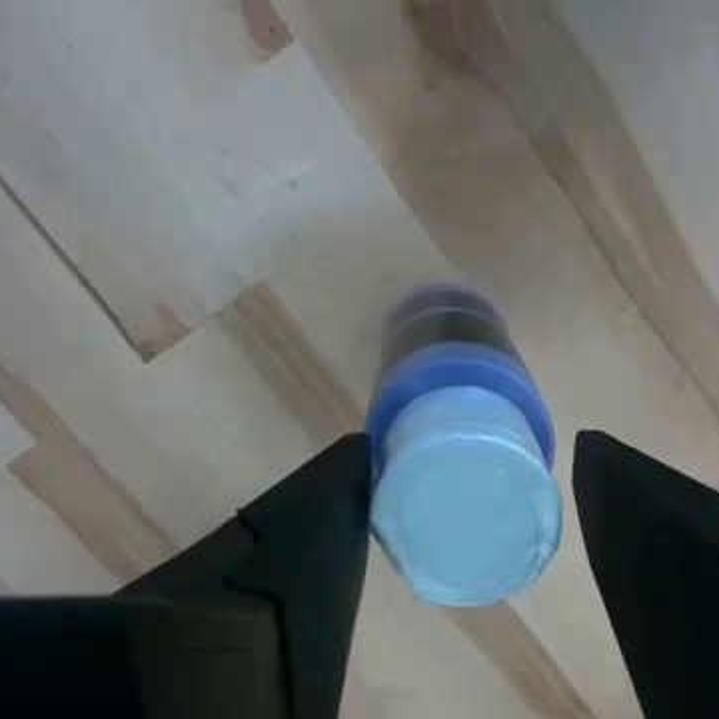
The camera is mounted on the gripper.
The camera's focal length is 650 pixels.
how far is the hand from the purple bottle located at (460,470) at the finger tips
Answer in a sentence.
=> Measured at the fingertips, my distance to the purple bottle located at (460,470) is 21mm.
